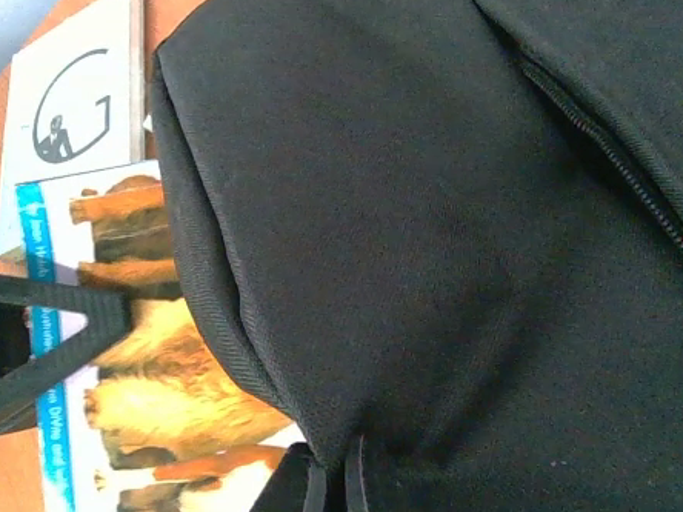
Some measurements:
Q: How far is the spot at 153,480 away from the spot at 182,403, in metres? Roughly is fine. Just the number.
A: 0.03
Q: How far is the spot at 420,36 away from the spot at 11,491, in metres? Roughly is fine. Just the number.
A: 0.41
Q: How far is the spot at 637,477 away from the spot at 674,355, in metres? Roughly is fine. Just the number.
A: 0.04
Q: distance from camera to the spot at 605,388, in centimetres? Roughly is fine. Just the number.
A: 17
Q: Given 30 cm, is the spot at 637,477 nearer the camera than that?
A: yes
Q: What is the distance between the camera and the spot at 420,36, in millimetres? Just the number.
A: 204
